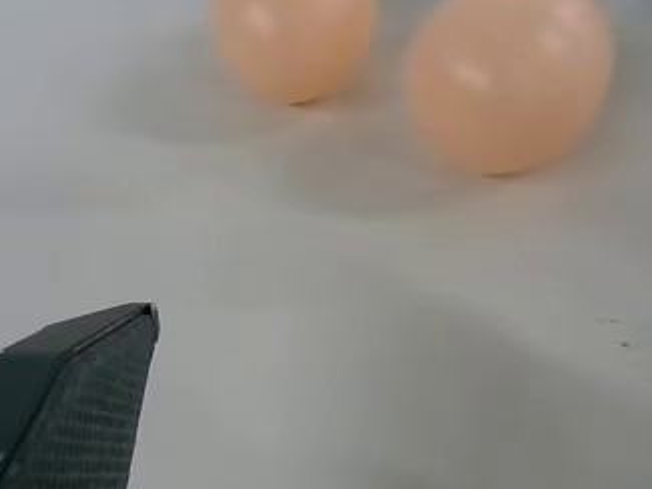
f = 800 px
delta depth the surface at column 305, row 149 vs the surface at column 39, row 447?
[a] 82 mm
[b] 132 mm
[c] 51 mm
[d] 212 mm
Answer: [b]
delta depth the surface at column 255, row 121 vs the surface at column 554, row 113?
[a] 54 mm
[b] 37 mm
[c] 79 mm
Answer: [a]
delta depth the surface at column 426, row 63 vs the surface at column 77, row 341?
[a] 94 mm
[b] 23 mm
[c] 47 mm
[d] 188 mm
Answer: [a]
does the camera sit more than 100 mm from the surface at column 440, row 331
[a] No
[b] Yes
Answer: [b]
